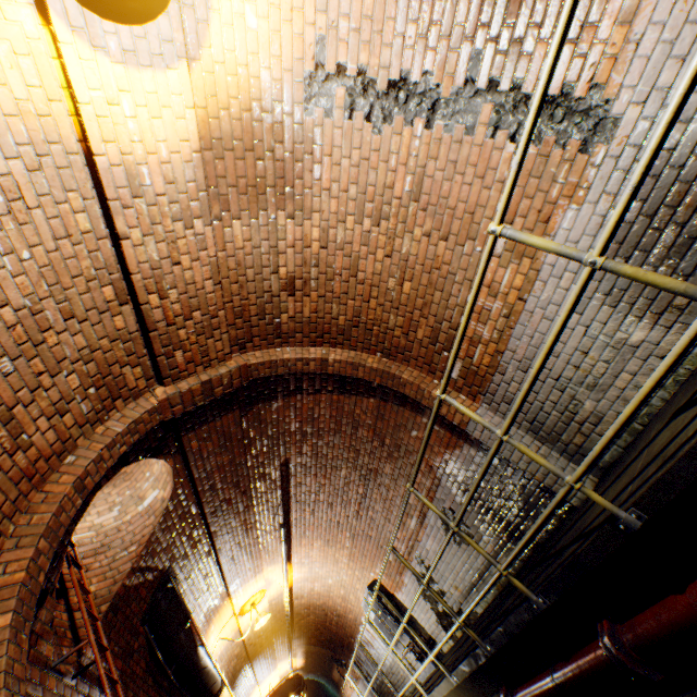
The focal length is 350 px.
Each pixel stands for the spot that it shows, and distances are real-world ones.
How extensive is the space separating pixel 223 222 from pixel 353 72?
1.80 meters

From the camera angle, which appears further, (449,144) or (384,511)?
(384,511)

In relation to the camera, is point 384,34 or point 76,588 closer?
point 384,34

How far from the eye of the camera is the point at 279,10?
2.77 meters

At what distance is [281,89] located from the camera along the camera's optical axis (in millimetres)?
3068

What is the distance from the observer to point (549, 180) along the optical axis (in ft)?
9.21

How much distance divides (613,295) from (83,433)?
15.8 feet

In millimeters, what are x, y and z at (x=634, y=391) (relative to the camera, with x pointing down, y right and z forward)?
(363, 2410, 2938)

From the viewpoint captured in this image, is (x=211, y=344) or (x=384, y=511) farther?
(x=384, y=511)

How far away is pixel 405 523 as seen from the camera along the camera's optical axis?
6.29 m

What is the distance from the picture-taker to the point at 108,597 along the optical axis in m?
4.03

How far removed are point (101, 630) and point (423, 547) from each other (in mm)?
4723

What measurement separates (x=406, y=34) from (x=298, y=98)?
1.01 m

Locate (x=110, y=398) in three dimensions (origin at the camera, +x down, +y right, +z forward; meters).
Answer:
(0.50, -2.38, 3.48)

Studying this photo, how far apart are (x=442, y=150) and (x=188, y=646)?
7217 millimetres

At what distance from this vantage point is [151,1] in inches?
93.1

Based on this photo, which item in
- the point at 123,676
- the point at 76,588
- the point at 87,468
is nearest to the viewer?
the point at 87,468

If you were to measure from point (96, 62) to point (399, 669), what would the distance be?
42.3 feet

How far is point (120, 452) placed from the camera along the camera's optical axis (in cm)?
350

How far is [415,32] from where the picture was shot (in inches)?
111

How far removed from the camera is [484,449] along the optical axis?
4.35 metres

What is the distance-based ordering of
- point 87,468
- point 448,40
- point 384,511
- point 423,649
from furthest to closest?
1. point 423,649
2. point 384,511
3. point 87,468
4. point 448,40

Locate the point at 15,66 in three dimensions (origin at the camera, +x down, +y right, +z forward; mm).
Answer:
(-1729, -2044, 2141)
